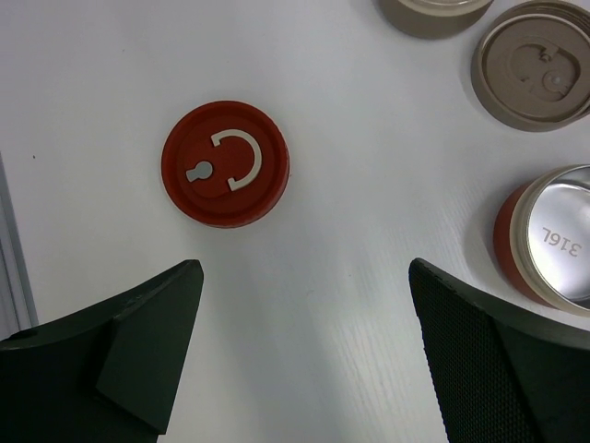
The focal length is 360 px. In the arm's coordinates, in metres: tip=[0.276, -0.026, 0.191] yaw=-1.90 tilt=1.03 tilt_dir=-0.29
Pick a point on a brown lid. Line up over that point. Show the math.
Brown lid: at (531, 59)
Going straight down, the gripper lands at: (318, 275)
Error right in the picture ≈ 0.197 m
Error up in the picture ≈ 0.194 m
Picture right, in the arm's axes = (cos(yaw), sin(yaw)) = (cos(-1.90), sin(-1.90)) = (-0.323, -0.946)
Picture up, in the arm's axes = (-sin(yaw), cos(yaw)) = (0.946, -0.323)
Move = error right × picture right + error up × picture up = 0.197 × (-0.323, -0.946) + 0.194 × (0.946, -0.323) = (0.120, -0.249) m
Target = tip + move = (0.276, -0.026) + (0.120, -0.249) = (0.396, -0.275) m
Length of the move = √(0.120² + (-0.249)²) = 0.276 m
Lined up to begin with (within 0.02 m)? 0.276 ≥ 0.02, so no
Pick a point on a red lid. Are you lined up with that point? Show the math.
Red lid: at (226, 154)
Going straight down, the gripper lands at: (318, 275)
Error right in the picture ≈ -0.080 m
Error up in the picture ≈ 0.106 m
Picture right, in the arm's axes = (cos(yaw), sin(yaw)) = (cos(-1.90), sin(-1.90)) = (-0.323, -0.946)
Picture up, in the arm's axes = (-sin(yaw), cos(yaw)) = (0.946, -0.323)
Move = error right × picture right + error up × picture up = -0.080 × (-0.323, -0.946) + 0.106 × (0.946, -0.323) = (0.126, 0.041) m
Target = tip + move = (0.276, -0.026) + (0.126, 0.041) = (0.402, 0.015) m
Length of the move = √(0.126² + 0.041²) = 0.133 m
Lined up (within 0.02 m)? 0.133 ≥ 0.02, so no
